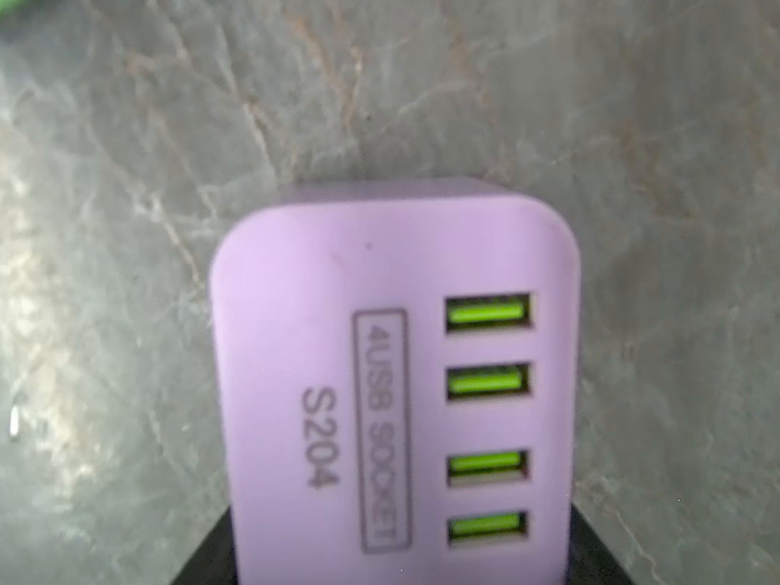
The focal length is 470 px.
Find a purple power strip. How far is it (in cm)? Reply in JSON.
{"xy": [341, 269], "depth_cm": 5.9}
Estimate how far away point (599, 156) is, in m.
0.095
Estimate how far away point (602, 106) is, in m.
0.093
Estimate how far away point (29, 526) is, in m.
0.092
